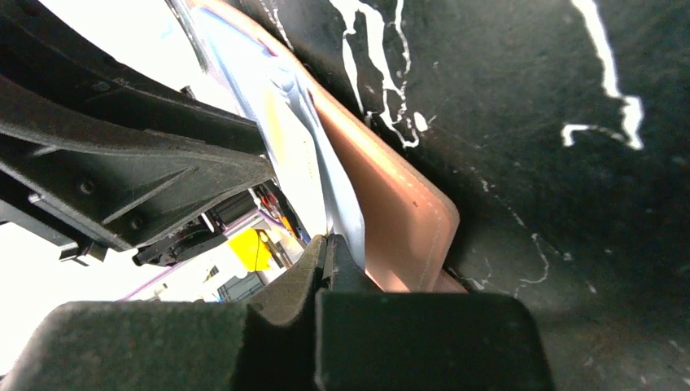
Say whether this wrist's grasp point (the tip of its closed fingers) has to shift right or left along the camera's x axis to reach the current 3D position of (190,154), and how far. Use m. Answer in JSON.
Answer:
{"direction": "left", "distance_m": 0.058}

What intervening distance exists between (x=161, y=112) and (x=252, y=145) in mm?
46

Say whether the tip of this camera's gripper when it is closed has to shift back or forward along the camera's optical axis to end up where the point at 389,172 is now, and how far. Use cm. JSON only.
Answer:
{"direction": "back", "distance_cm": 5.5}

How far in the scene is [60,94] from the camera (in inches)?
6.23

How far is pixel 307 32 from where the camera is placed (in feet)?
0.340

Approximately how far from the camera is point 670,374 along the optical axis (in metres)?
0.060

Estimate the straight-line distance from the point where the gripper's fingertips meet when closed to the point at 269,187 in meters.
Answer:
0.245

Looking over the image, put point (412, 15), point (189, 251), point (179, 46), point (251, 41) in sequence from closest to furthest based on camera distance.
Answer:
1. point (412, 15)
2. point (251, 41)
3. point (179, 46)
4. point (189, 251)

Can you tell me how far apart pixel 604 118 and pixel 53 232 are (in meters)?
0.197

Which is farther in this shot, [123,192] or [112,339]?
[123,192]

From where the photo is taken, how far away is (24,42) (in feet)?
0.467

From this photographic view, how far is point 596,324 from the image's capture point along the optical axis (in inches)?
2.71

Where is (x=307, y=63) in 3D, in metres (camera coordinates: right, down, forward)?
(-0.013, -0.045, 0.116)

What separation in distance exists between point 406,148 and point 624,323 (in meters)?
0.058

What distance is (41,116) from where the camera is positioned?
0.404 ft

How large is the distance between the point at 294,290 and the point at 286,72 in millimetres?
73

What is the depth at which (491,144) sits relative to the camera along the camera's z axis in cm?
6.6

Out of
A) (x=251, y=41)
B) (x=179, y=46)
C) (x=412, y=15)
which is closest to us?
(x=412, y=15)

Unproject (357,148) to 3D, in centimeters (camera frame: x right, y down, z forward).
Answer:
(0.3, -1.5, 10.3)

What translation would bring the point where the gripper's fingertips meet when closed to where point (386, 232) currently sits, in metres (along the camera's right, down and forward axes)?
(0.021, -0.007, -0.034)

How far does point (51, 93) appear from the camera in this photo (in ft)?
0.511

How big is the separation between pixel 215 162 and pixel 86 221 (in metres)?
0.059

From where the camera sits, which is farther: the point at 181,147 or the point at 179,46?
the point at 179,46

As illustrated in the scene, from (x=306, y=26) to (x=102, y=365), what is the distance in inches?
3.82

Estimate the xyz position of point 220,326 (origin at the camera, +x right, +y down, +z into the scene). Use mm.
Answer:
(-11, 12, 32)

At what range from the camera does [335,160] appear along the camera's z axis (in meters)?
0.110
